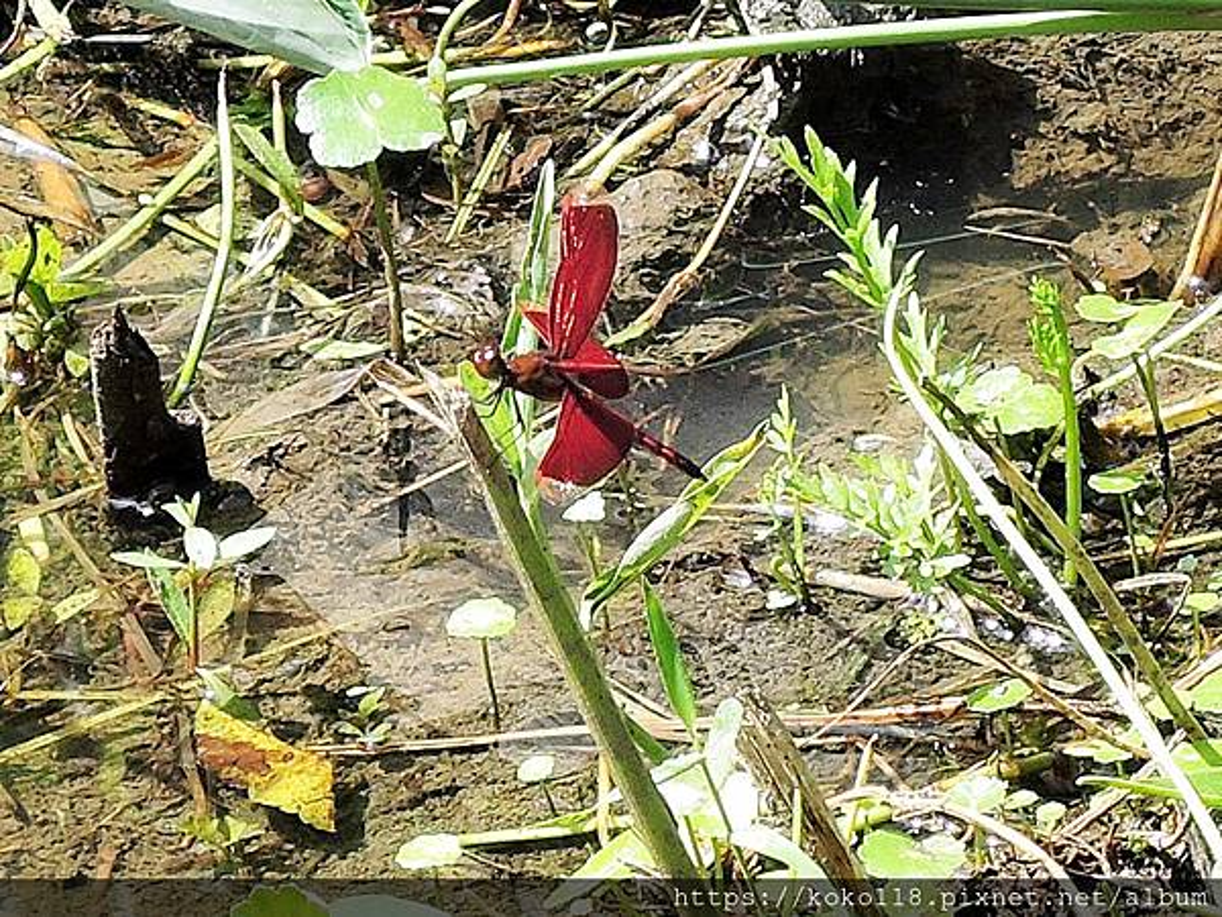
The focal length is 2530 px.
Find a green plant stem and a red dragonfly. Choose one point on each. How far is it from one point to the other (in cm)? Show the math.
Green plant stem: at (575, 657), depth ≈ 39.1 cm
Red dragonfly: at (579, 357), depth ≈ 37.3 cm
Gap across the image ≈ 4.6 cm
Depth gap = 39.1 - 37.3 = 1.8 cm
Straight-line distance = √(gap across the image² + depth gap²) = √(4.6² + 1.8²) = 4.9 cm
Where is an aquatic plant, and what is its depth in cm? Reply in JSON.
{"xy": [196, 575], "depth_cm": 51.3}
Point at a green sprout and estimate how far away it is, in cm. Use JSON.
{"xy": [1064, 375], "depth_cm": 48.4}
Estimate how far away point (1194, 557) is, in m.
0.510
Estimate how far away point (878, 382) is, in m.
0.576
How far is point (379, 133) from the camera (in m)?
0.518
